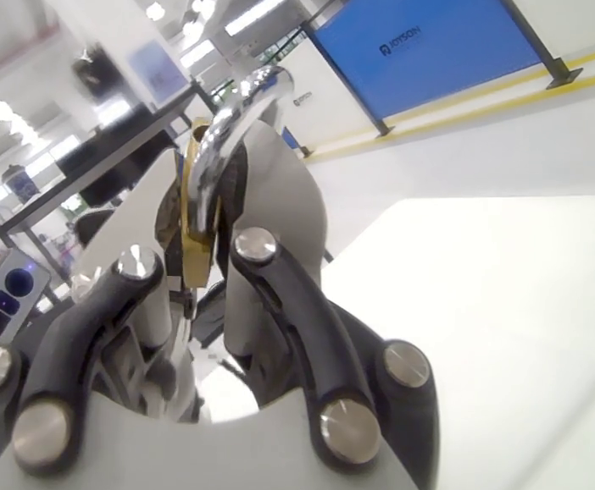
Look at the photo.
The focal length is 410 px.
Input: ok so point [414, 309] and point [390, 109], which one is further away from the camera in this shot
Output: point [390, 109]
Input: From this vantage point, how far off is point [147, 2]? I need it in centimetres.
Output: 437.8
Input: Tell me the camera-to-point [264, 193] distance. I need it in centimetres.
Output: 10.7
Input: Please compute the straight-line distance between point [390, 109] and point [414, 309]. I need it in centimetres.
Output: 295.0
